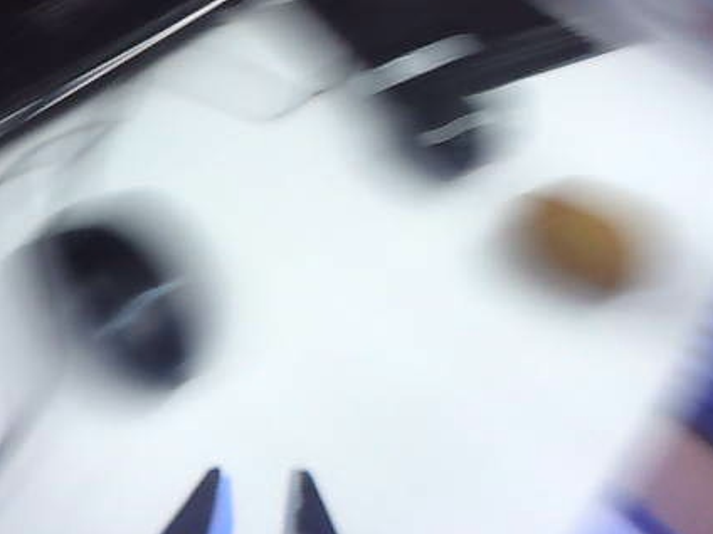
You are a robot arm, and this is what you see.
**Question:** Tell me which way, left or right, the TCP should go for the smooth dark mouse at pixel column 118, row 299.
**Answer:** Left.

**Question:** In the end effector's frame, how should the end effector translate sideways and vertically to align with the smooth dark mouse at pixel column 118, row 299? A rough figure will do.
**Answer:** Left: 92 mm; down: 142 mm.

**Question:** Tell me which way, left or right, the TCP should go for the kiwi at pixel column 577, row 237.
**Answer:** Right.

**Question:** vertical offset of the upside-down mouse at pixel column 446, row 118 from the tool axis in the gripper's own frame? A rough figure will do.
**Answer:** Down: 110 mm.

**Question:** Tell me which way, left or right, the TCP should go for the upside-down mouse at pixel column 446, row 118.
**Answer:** Right.

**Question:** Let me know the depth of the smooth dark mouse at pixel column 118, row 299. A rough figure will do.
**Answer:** 354 mm.

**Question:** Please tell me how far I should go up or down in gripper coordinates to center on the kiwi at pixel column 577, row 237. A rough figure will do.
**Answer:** Down: 152 mm.

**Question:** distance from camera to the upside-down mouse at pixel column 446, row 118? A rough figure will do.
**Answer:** 453 mm.

